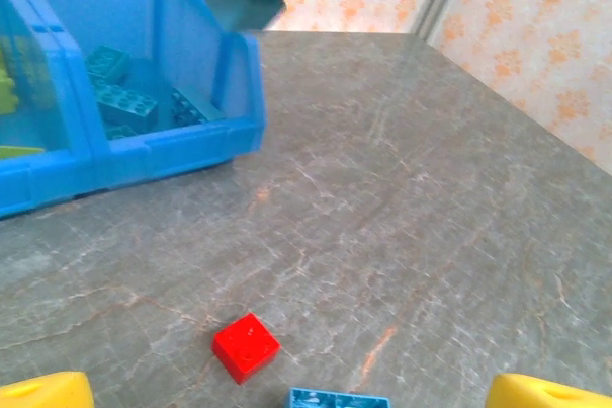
Which direction of camera yaw, left or right, would take the blue brick @ x=122, y=106 farther from the middle of the image?
Answer: right
Suppose this picture is shown in an ordinary, unmirrored preview. Does the blue brick @ x=122, y=106 appear on the left or right side of the red lego @ x=244, y=346?
Answer: left
If this scene were split into depth-ordered layers for compositing, would the layer for the blue brick @ x=122, y=106 sit below the layer for the red lego @ x=244, y=346?
Answer: yes
